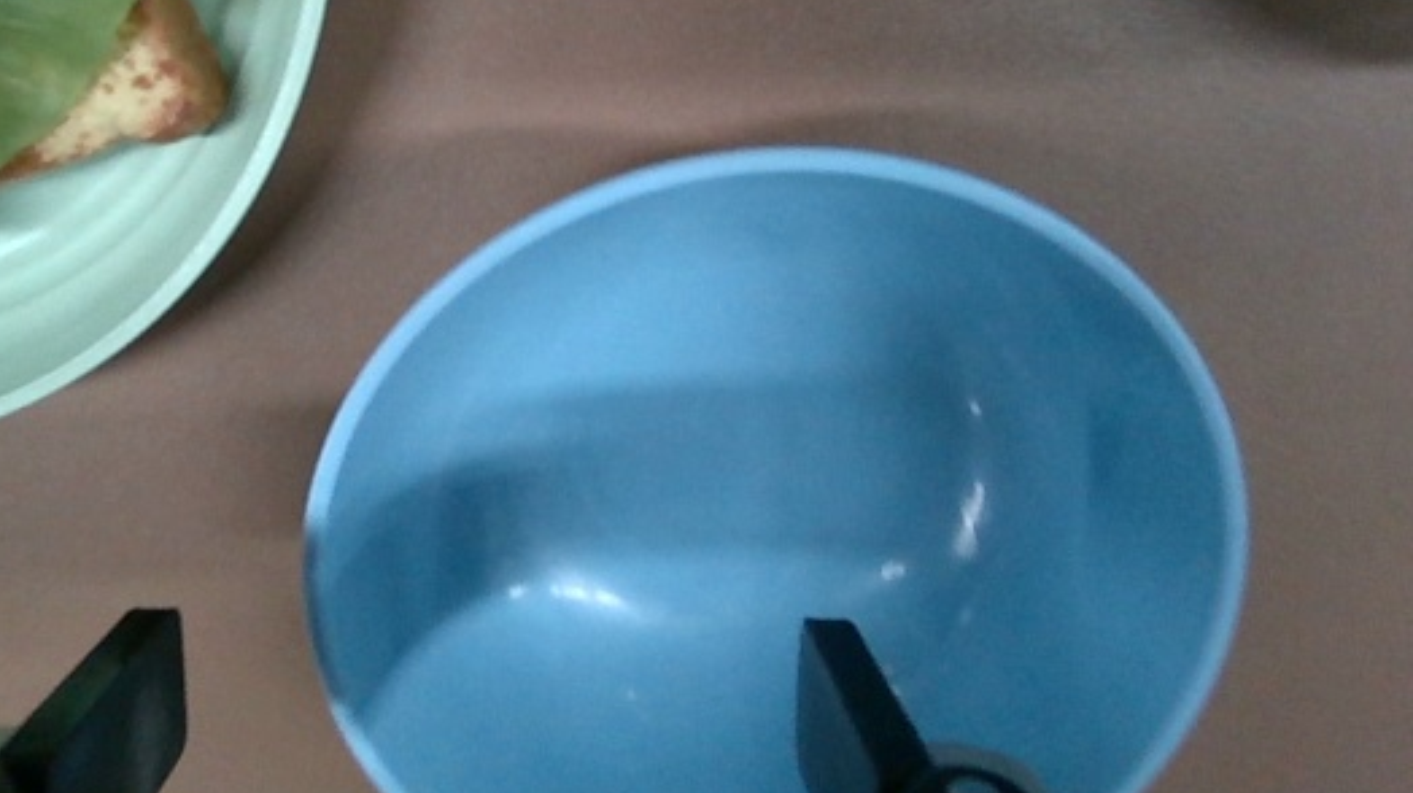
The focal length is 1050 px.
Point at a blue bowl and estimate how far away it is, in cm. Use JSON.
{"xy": [777, 527], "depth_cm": 20.2}
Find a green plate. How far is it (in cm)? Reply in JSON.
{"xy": [238, 160], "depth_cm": 16.7}
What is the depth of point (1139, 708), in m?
0.160
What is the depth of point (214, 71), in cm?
16.8
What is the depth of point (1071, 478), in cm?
17.4
